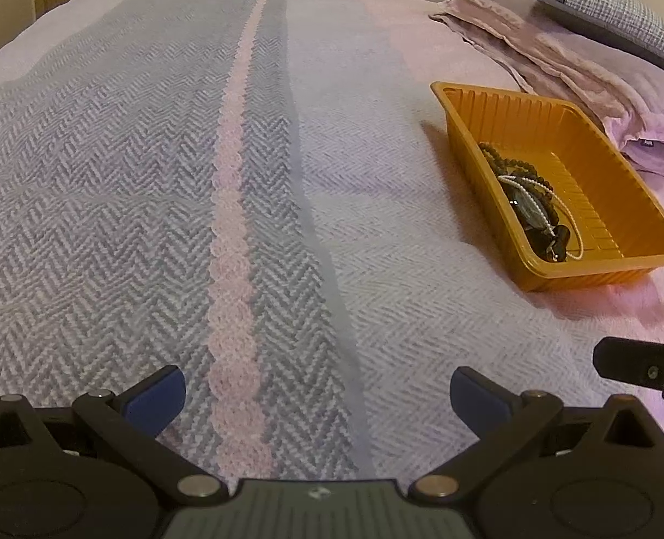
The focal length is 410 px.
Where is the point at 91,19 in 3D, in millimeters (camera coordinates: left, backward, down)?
(467, -584, -493)

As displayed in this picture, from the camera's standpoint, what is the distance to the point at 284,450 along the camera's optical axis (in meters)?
0.162

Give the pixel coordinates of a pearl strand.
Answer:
(566,223)

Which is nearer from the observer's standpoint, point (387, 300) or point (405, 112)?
point (387, 300)

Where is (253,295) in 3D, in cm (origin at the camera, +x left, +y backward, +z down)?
(4.2, -21.6, 1.4)

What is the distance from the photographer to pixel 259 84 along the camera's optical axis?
41.9 cm

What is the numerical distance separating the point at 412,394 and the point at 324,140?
24.3 cm

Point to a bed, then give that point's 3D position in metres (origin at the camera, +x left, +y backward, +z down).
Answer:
[111, 198], at (0.150, -0.248, -0.049)

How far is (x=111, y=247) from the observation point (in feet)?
0.720

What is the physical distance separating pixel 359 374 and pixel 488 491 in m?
0.140

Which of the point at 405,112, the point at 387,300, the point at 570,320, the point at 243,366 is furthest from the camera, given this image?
the point at 405,112

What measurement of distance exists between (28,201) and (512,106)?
1.589 ft

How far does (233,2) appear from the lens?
0.732 meters

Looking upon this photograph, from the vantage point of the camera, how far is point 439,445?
179mm

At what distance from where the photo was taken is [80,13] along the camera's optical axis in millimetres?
615

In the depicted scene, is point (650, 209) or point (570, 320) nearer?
point (570, 320)

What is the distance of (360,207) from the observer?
12.54 inches

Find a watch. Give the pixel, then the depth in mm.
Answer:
[531, 207], 306 mm

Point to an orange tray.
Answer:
(653, 253)

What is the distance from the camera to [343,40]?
0.607 metres

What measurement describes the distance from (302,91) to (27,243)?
0.323 metres
